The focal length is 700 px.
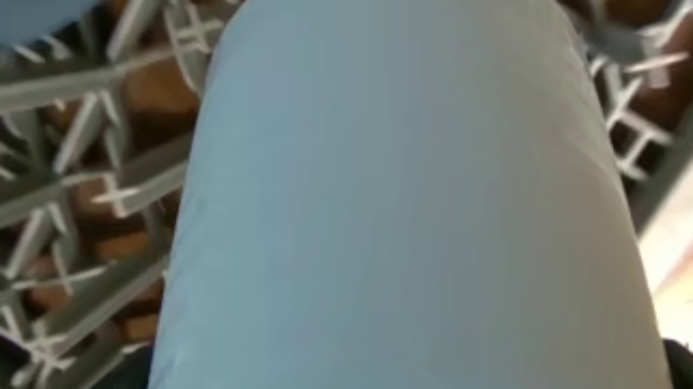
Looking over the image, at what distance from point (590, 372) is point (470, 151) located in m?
0.027

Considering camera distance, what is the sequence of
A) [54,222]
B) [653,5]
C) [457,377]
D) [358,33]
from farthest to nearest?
[54,222] > [653,5] > [358,33] > [457,377]

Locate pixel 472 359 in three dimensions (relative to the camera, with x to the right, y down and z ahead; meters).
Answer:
(0.012, 0.015, 0.064)

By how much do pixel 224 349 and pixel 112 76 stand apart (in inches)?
8.97

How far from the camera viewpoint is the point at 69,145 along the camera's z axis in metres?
0.289

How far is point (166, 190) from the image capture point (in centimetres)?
28.2

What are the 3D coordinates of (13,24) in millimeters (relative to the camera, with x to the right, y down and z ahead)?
(-96, -50, 210)

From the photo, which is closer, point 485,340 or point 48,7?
point 485,340

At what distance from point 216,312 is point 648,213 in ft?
0.690

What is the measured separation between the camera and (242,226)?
0.080 meters

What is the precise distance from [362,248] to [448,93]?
0.024 meters

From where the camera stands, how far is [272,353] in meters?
0.068

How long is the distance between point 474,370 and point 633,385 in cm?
1.9

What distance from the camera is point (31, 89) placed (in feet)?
0.866

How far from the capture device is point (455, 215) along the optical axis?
0.073 meters

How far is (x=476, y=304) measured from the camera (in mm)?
68

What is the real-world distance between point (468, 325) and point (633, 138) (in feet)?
0.673

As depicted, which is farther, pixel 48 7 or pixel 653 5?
pixel 653 5

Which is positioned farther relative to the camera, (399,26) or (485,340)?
(399,26)

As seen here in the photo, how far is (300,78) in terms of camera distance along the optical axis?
8.9cm

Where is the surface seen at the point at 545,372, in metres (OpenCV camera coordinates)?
(0.019, 0.017, 0.065)

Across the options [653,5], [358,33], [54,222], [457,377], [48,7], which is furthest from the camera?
[54,222]

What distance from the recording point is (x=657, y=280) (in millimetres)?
250
